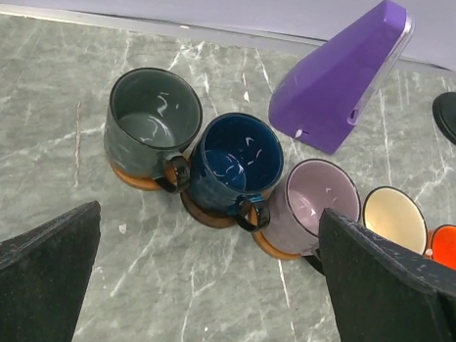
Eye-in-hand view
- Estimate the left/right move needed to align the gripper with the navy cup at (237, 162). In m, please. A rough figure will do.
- 0.02 metres right
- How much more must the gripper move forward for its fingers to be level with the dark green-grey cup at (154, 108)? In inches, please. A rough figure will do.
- 9 inches
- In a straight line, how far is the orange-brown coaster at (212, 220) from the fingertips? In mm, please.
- 290 millimetres
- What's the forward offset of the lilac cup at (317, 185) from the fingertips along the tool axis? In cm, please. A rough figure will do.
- 19 centimetres
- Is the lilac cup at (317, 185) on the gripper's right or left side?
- Right
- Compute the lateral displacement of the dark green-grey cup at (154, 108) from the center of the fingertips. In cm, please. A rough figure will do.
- 7 centimetres left
